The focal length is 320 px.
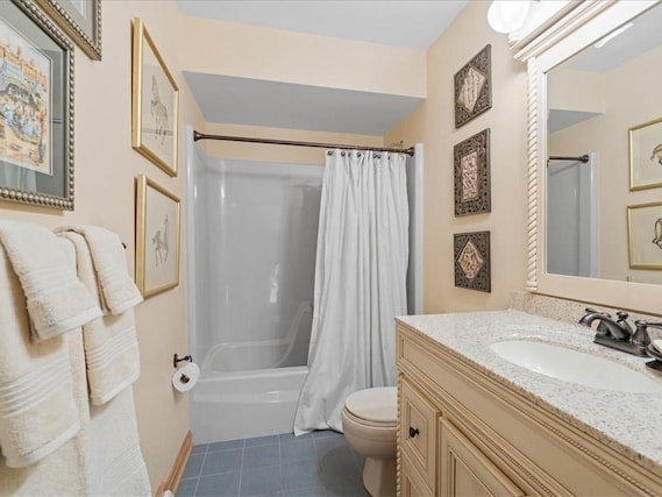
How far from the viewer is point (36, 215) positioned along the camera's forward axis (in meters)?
0.68

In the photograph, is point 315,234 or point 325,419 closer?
point 325,419

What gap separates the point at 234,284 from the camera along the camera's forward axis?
9.19ft

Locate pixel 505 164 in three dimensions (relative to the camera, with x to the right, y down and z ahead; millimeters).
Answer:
(794, -379, 1397)

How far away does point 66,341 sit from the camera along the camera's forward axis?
1.91 feet

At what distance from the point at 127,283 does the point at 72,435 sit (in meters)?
0.35

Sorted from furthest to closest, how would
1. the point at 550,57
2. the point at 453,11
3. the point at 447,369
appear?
the point at 453,11 → the point at 550,57 → the point at 447,369

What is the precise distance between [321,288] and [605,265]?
1.47 m

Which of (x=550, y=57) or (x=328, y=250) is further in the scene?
(x=328, y=250)

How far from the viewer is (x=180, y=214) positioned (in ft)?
6.07

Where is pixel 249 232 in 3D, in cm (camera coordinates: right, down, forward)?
(-71, -14, 283)

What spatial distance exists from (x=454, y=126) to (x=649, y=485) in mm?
1738

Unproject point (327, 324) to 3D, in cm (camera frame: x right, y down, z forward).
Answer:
(-2, 49, 205)

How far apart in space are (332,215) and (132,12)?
132 centimetres

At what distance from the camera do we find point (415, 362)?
111 centimetres

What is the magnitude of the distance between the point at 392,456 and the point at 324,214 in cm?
139

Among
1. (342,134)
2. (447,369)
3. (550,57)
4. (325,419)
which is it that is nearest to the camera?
(447,369)

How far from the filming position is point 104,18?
3.15 ft

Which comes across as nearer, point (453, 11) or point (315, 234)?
point (453, 11)

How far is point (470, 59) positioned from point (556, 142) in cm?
77

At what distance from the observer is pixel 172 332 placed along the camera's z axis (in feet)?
5.42

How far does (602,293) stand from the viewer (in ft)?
3.26

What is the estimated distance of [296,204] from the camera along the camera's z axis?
2.89m
